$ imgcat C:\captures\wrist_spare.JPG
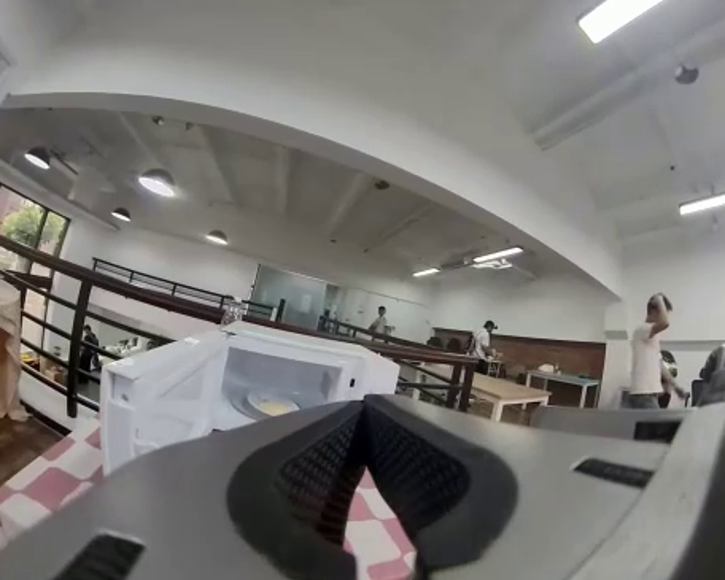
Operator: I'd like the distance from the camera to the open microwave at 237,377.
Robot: 65.5 centimeters
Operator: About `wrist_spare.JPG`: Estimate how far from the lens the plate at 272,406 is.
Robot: 58.4 centimeters
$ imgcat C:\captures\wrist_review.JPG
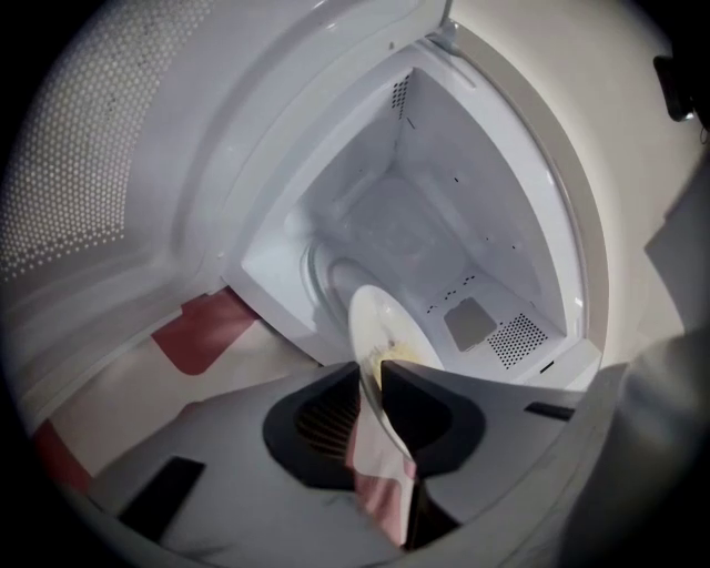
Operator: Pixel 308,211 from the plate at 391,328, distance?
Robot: 17.8 centimeters
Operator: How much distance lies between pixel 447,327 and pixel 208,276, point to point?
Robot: 33.3 centimeters
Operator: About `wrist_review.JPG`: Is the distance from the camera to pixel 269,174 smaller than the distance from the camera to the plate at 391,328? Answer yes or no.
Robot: yes
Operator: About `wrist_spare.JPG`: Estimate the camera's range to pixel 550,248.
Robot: 196.8 centimeters
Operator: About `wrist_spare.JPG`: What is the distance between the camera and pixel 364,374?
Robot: 56.6 centimeters
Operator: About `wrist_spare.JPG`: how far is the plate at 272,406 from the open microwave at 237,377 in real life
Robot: 16.2 centimeters
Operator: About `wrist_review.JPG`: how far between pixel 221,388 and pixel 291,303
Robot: 8.1 centimeters
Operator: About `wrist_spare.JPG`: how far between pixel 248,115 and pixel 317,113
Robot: 43.5 centimeters
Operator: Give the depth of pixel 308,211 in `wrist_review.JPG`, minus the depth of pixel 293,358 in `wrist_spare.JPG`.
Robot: -33.0 centimeters
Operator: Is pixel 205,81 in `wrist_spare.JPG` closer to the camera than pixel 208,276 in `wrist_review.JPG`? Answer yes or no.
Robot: no
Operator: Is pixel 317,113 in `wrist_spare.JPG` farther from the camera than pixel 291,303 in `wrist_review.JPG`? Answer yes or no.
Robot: yes
